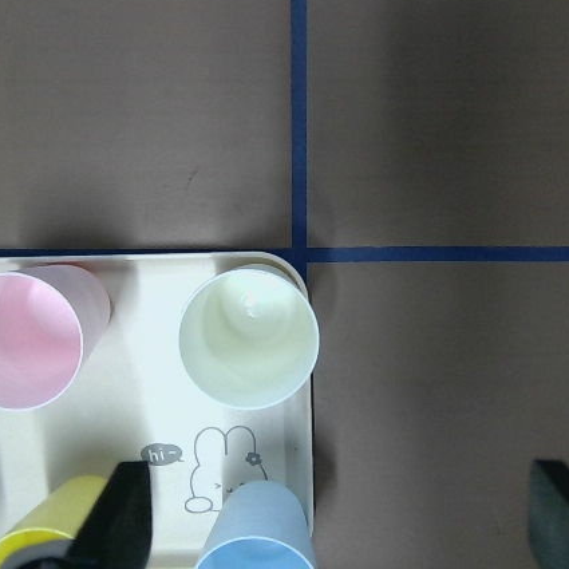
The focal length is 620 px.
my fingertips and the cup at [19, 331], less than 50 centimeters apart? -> Yep.
